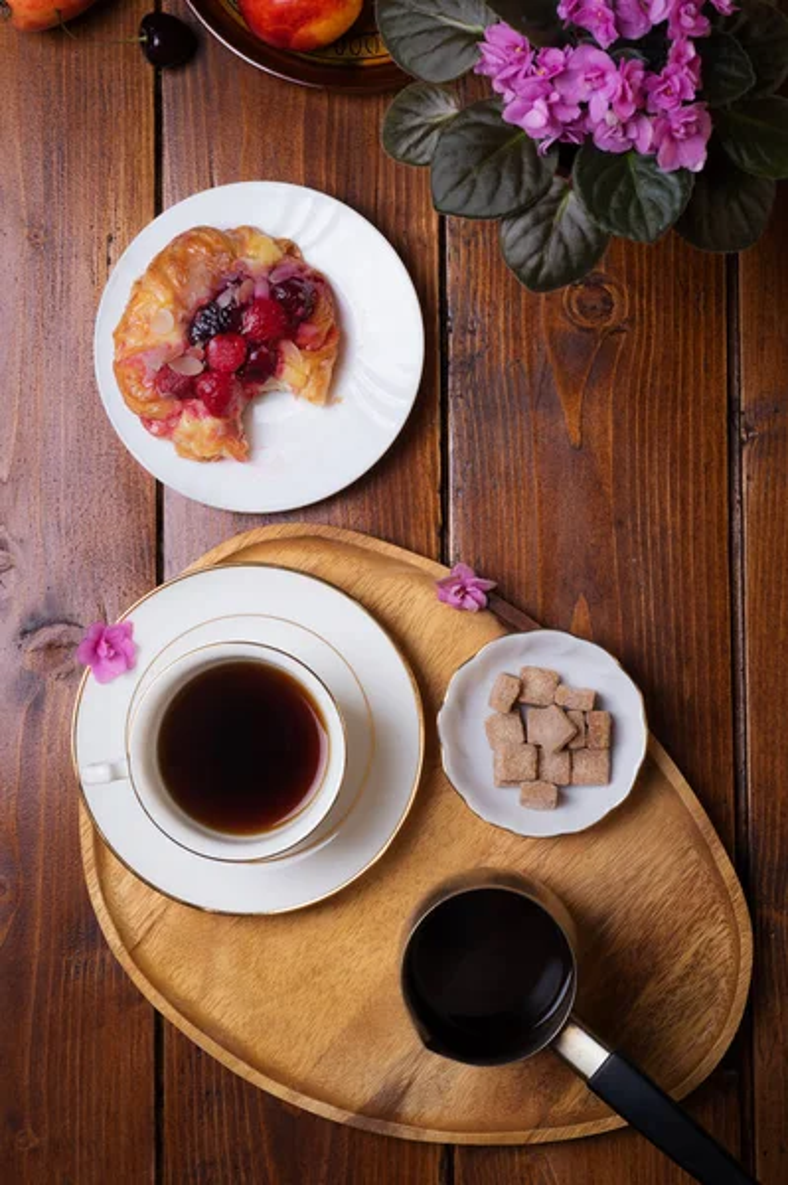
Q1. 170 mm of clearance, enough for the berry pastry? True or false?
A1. true

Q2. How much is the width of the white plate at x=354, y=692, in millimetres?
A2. approx. 150 mm

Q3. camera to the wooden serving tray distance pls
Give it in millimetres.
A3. approx. 830 mm

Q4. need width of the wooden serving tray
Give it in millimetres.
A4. approx. 293 mm

